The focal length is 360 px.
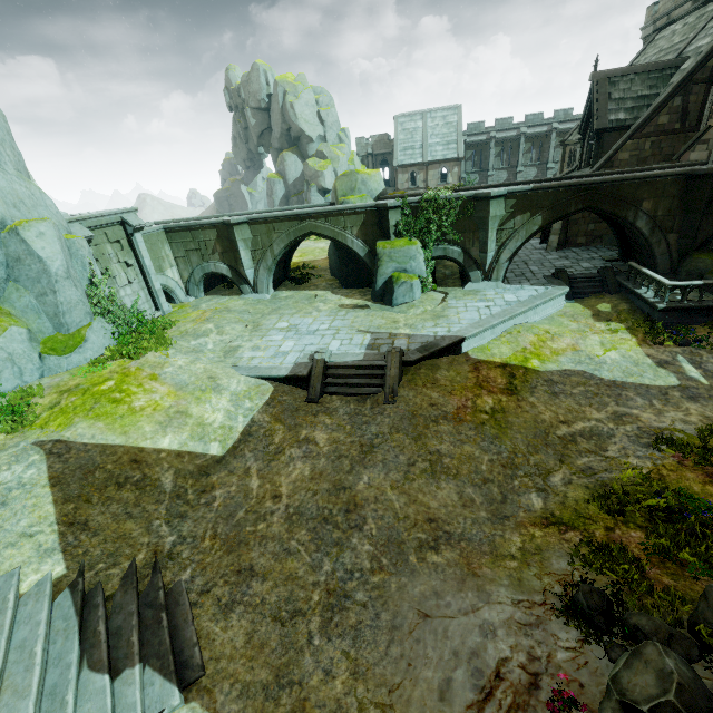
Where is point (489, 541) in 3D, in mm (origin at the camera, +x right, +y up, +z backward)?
(3130, -4362, -8383)

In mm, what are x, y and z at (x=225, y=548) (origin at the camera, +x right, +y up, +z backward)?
(-3187, -4679, -8680)

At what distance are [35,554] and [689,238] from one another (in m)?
26.9

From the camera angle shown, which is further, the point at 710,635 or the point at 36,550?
the point at 36,550

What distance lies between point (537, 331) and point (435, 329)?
4.92 metres

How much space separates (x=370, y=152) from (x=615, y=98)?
33973mm

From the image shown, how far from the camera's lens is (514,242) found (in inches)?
746

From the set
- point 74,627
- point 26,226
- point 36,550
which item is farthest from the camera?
point 26,226

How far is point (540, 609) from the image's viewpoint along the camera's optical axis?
21.3 ft

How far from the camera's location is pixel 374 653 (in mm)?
6590

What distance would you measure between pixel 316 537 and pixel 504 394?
8.05 metres

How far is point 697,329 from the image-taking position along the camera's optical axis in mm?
15188

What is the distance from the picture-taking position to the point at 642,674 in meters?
4.61

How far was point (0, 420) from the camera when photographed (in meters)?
11.4

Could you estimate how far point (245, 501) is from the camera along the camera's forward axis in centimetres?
985

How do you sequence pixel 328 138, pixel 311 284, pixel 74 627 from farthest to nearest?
pixel 328 138
pixel 311 284
pixel 74 627

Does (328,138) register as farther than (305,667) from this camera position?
Yes

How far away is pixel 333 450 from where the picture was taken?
36.4ft

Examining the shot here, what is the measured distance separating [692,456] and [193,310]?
77.7 feet

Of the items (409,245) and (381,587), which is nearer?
(381,587)

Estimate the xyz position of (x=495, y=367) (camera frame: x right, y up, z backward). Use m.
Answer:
(5.56, -0.42, -14.30)

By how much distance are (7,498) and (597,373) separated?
1883 centimetres

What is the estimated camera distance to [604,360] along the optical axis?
14.4 m
